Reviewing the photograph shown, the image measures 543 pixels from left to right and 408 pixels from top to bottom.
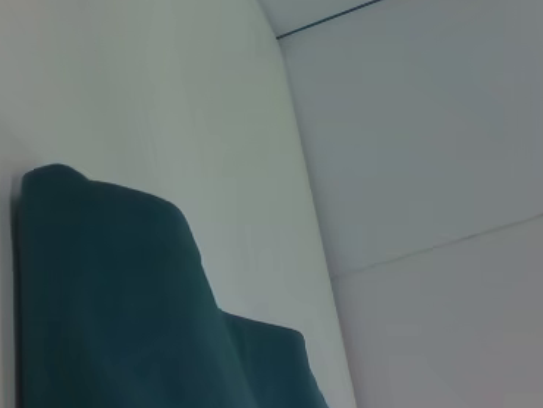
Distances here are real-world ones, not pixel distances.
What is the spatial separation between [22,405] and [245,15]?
802 mm

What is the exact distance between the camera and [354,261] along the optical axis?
1046 millimetres

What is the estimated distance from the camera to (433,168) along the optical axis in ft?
3.502

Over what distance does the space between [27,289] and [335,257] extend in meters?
0.753

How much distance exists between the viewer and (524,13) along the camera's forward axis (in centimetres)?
112.4

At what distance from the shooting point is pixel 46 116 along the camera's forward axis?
40.2cm

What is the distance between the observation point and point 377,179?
1.089 metres

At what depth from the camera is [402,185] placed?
3.517 feet

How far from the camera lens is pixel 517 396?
0.903m

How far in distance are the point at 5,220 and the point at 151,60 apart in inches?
11.20

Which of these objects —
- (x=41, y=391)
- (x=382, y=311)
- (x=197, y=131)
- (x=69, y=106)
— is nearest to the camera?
(x=41, y=391)

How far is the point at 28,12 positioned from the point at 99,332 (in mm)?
181

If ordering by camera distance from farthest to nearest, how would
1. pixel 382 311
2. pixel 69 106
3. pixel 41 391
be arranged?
pixel 382 311, pixel 69 106, pixel 41 391

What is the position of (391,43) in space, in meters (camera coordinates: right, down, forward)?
(0.157, -0.212, 1.184)

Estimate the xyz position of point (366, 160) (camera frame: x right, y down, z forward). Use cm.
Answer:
(11.6, -5.4, 110.9)

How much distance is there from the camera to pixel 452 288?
3.233 feet

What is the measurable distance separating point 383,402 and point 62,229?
676 mm

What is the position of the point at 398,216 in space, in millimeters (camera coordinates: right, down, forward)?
(147, 14, 1053)

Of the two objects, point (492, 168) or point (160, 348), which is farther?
point (492, 168)

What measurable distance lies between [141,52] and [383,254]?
526 mm

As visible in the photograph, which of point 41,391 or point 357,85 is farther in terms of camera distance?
point 357,85

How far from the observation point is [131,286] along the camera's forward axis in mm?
335

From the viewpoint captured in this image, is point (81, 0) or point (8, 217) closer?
point (8, 217)
